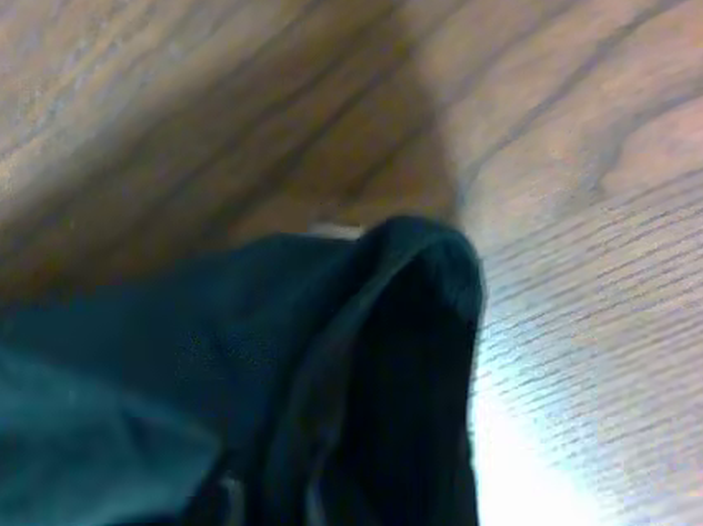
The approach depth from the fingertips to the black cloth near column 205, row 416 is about 0.08 meters.
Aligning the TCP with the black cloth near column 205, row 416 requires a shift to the left.
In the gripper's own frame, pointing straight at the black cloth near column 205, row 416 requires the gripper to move down.
